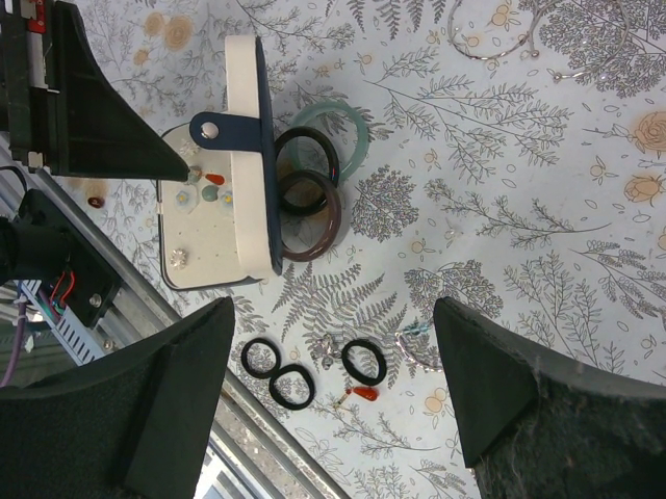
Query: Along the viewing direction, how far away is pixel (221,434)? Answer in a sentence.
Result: That's 38.3 centimeters.
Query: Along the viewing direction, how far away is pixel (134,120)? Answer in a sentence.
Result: That's 27.2 centimeters.
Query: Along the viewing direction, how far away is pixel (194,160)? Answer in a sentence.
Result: That's 37.4 centimeters.
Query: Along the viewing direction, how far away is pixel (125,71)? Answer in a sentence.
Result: That's 46.7 centimeters.
